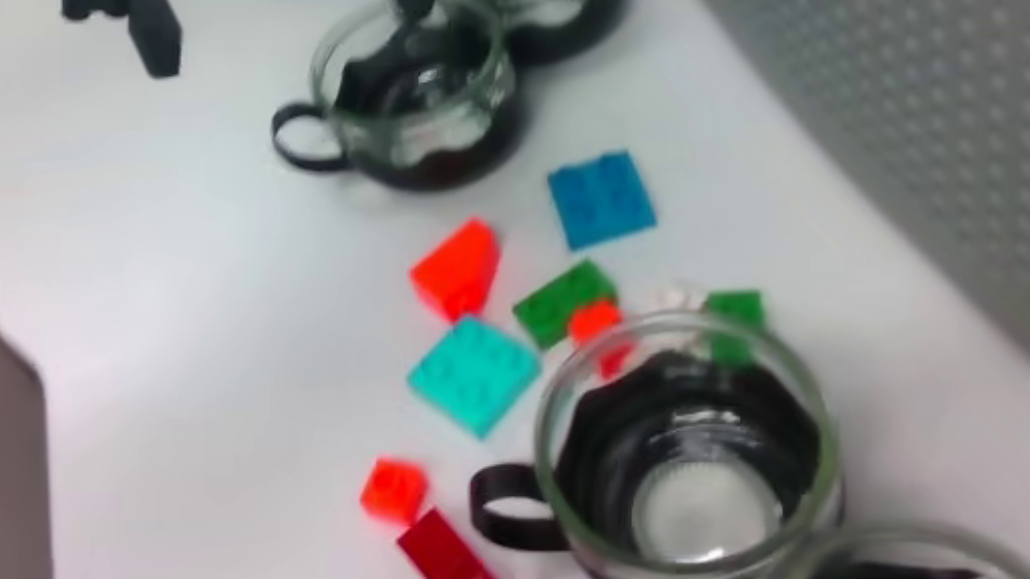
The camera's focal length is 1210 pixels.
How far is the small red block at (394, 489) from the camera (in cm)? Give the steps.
Physical span ≈ 1.7 cm
Edge pixels: (384, 520), (404, 463)
Span in the image = √((404 − 384)² + (520 − 463)²) = 60 px
Distance = focal length × physical span ÷ span in the image = 1210 × 1.7 ÷ 60 = 34.3 cm
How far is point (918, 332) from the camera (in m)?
0.350
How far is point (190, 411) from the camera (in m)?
0.412
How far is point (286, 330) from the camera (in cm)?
42.4
